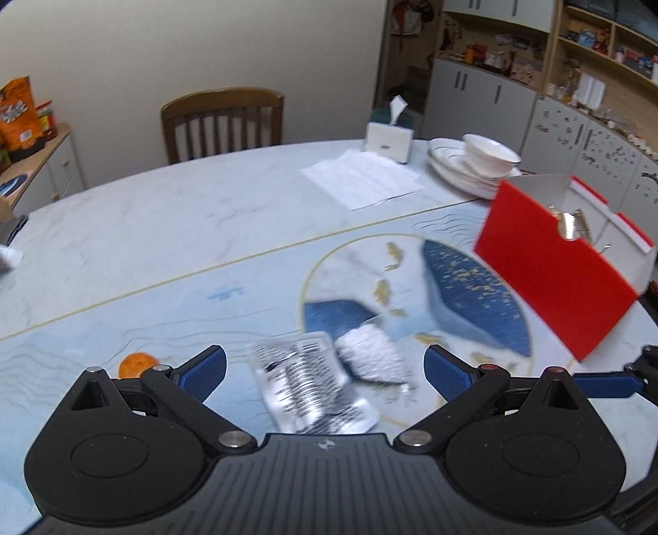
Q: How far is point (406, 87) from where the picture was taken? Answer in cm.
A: About 247.1 centimetres.
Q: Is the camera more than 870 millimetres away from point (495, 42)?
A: Yes
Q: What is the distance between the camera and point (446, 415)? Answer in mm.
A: Approximately 69 millimetres.
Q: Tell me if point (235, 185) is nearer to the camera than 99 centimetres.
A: Yes
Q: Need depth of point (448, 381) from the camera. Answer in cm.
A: 11.4 centimetres, roughly.
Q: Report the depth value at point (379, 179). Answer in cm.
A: Close to 49.0 centimetres.
